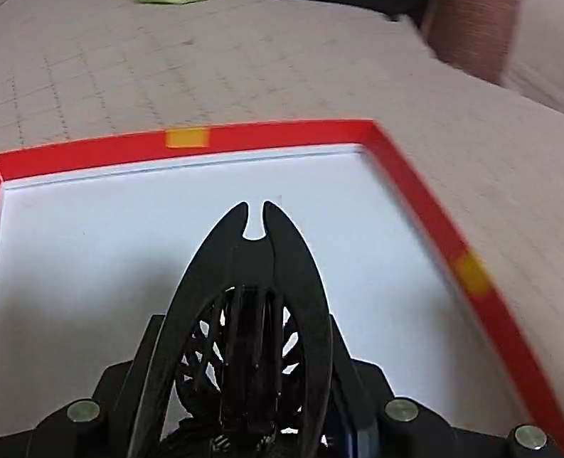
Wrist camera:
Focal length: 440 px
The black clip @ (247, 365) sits 9.4 cm from the camera.
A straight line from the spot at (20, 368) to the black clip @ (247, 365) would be 14.5 cm long.
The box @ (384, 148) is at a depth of 29.9 cm.
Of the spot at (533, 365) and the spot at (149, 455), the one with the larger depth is the spot at (533, 365).
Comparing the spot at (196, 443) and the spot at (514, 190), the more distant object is the spot at (514, 190).
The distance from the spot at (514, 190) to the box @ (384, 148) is 13.5 cm.
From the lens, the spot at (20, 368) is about 17.3 cm away.
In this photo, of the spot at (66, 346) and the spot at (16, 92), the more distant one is the spot at (16, 92).
